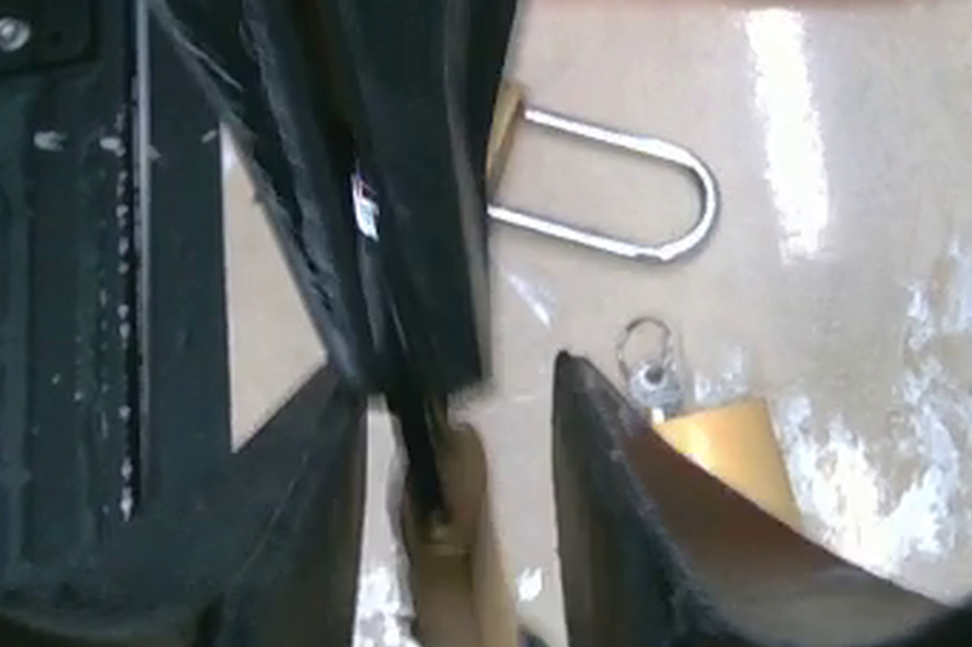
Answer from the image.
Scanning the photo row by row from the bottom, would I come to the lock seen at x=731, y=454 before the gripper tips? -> Yes.
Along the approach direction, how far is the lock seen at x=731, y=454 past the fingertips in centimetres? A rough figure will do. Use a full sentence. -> The axial distance from the jaws to the lock seen at x=731, y=454 is 10 cm.
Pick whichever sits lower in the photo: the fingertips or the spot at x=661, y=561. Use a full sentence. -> In the photo, the spot at x=661, y=561 appears lower than the fingertips.
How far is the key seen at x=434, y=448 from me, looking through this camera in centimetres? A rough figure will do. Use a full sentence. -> The key seen at x=434, y=448 has a depth from the camera of 13 cm.
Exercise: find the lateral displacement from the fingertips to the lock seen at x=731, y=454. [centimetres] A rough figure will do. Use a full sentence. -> The left/right gap between the gripper fingers and the lock seen at x=731, y=454 measures 9 cm right.
